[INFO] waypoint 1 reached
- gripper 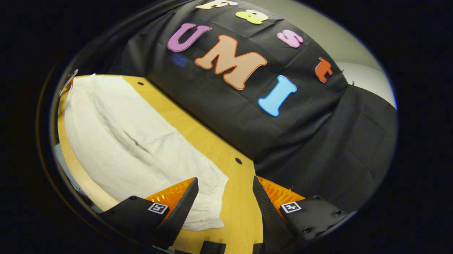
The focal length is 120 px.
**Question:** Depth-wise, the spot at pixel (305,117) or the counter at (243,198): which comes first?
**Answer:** The counter at (243,198) is closest.

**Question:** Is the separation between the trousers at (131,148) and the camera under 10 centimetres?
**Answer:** no

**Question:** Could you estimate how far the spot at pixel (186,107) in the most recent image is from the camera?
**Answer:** About 77.1 centimetres from the camera.

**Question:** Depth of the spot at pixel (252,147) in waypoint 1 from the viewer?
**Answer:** Estimated at 78.4 centimetres.

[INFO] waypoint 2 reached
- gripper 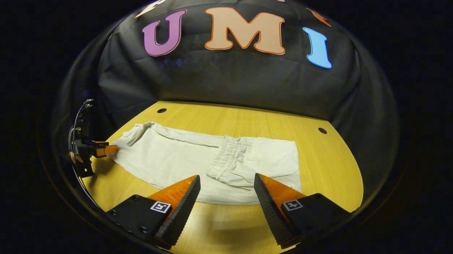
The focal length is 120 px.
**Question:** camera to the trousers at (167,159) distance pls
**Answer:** Roughly 29.4 centimetres.

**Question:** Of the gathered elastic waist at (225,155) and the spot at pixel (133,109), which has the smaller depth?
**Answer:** The gathered elastic waist at (225,155).

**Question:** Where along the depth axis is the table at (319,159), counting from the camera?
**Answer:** It's 30.4 centimetres away.

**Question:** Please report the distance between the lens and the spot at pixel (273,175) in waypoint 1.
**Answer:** About 83.6 centimetres.

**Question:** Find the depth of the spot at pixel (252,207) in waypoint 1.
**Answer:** Depth: 35.5 centimetres.

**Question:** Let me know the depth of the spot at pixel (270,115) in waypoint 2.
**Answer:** That's 57.5 centimetres.

